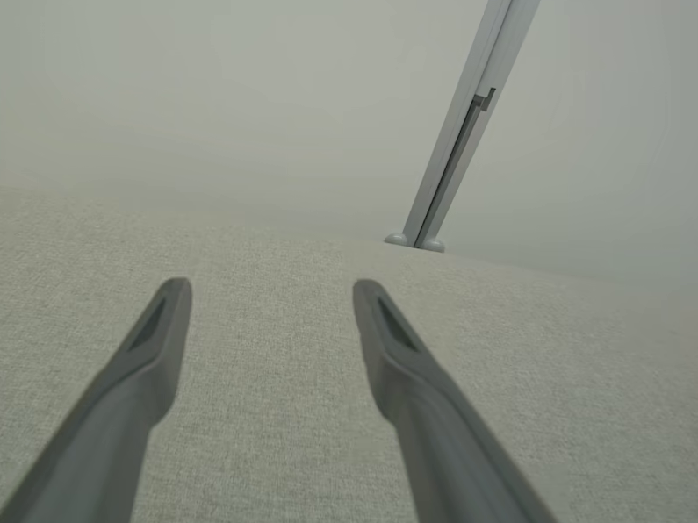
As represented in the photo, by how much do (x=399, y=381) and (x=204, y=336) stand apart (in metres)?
0.227

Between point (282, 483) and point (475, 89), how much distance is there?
624mm

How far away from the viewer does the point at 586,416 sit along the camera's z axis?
0.306 m

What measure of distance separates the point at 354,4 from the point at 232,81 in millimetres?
200

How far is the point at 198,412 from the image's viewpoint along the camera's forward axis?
0.229 metres

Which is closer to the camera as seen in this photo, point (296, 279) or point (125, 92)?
point (296, 279)

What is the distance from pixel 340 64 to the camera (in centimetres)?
62.7

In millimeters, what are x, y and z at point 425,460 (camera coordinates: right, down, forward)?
(11, 30, 67)

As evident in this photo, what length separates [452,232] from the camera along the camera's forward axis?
79.8cm

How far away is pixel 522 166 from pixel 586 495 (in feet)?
1.901

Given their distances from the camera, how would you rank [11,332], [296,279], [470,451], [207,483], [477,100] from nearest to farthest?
[470,451]
[207,483]
[11,332]
[296,279]
[477,100]

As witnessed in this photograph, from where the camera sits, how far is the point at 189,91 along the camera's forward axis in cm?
62.5

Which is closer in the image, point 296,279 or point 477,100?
point 296,279

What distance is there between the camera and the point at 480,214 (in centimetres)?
78.2

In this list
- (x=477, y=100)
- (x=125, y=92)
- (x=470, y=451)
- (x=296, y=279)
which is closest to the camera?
(x=470, y=451)

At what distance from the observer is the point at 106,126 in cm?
64.1

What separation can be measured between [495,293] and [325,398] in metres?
0.229

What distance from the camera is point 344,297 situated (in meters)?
0.355

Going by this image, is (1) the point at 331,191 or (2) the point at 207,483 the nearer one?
(2) the point at 207,483

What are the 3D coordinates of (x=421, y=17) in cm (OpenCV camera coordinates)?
(9.9, -33.5, 60.7)

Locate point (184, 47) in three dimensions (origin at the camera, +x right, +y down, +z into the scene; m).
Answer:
(-0.236, -0.311, 0.593)

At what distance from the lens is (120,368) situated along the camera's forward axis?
0.072m

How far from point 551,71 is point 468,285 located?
42.1 centimetres
